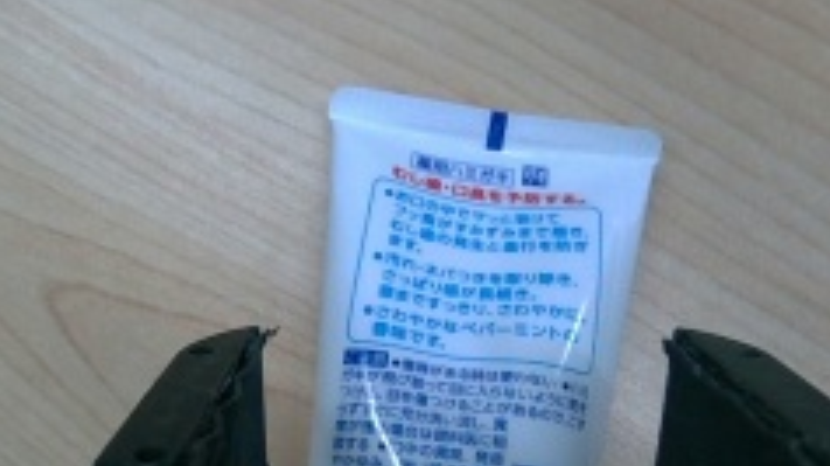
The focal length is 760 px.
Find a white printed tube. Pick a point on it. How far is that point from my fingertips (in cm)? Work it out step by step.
Where the fingertips would meet: at (457, 391), depth ≈ 11.2 cm
White printed tube: at (488, 201), depth ≈ 13.6 cm
Ahead = object depth − fingertip depth = 13.6 − 11.2 = 2.4 cm
Right of the fingertips ≈ 0.8 cm
Down from the fingertips ≈ -3.2 cm
Straight-line distance = √(ahead² + right² + down²) = √(2.4² + 0.8² + (-3.2)²) = 4.1 cm
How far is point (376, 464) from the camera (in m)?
0.117
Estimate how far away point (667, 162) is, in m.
0.147
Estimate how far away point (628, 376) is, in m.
0.143
